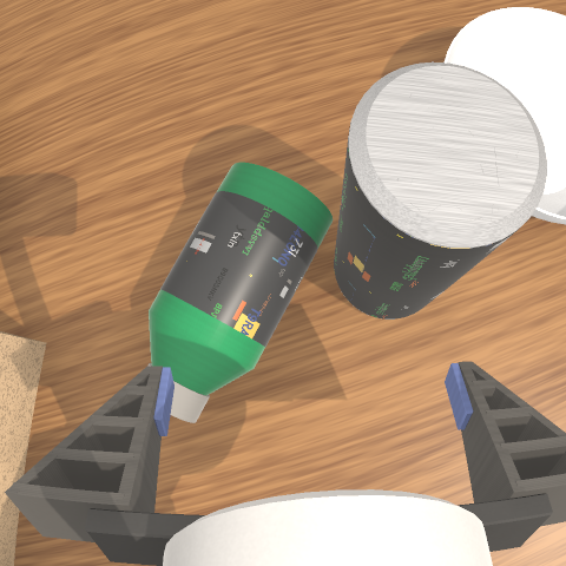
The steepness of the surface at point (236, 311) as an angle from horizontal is 29°.
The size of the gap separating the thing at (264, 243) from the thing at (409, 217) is 0.5 cm.
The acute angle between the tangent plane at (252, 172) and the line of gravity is 68°.
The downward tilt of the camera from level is 78°.
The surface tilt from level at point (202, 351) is 37°.
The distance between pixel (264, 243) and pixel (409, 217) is 9.4 cm.
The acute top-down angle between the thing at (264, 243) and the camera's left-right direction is 62°.
